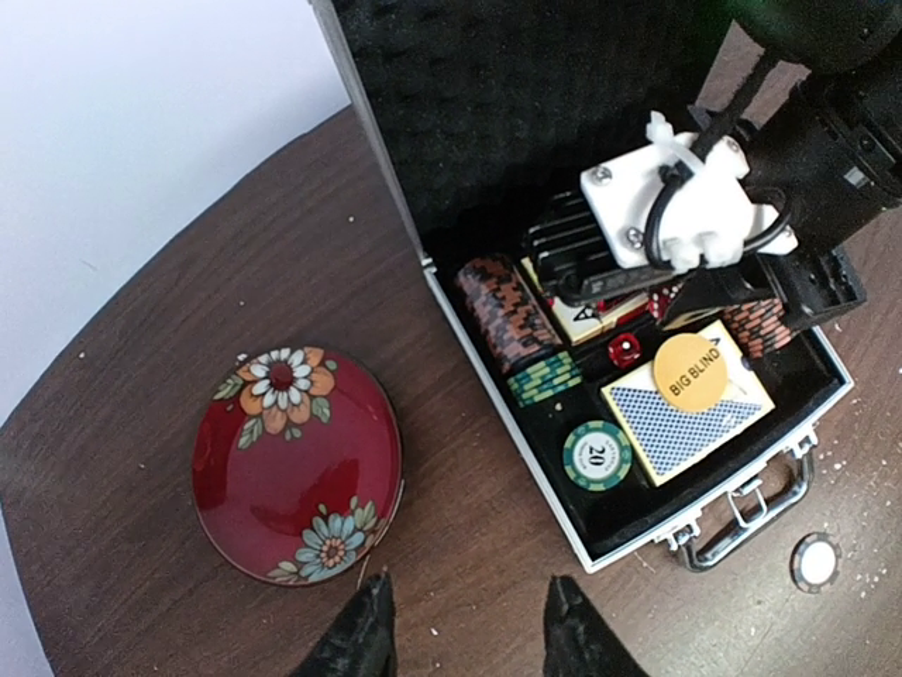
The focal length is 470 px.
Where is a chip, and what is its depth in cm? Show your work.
Location: (596, 447)
Opposite edges: (573, 480), (622, 431)
Size in pixels = sqrt((622 - 573)^2 + (480 - 431)^2) = 69 px
Real size ≈ 3.9 cm
Distance = focal length * real size / size in pixels = 470 * 3.9 / 69 = 26.6 cm
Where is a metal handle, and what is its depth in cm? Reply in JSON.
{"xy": [696, 557], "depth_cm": 23.2}
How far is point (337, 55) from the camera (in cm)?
12.7
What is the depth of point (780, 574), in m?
0.226
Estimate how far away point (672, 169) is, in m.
0.133
